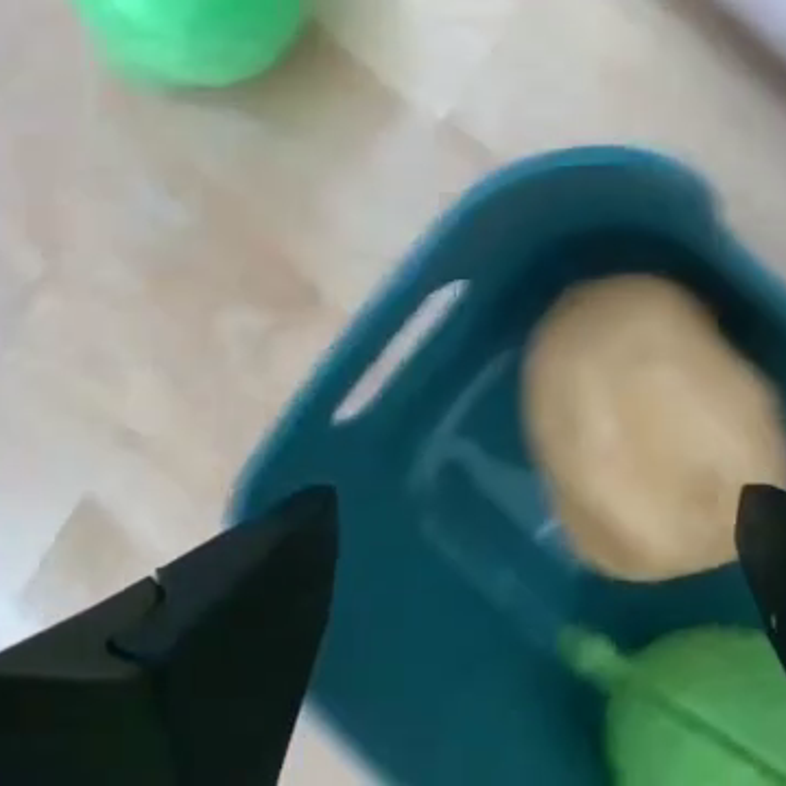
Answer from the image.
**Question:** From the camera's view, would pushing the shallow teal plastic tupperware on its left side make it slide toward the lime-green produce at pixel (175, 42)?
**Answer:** No

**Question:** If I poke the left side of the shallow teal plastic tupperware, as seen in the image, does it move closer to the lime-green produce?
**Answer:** No

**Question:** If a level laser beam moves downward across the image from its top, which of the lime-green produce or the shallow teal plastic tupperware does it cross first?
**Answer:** The lime-green produce

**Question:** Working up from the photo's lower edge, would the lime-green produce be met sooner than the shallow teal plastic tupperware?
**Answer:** No

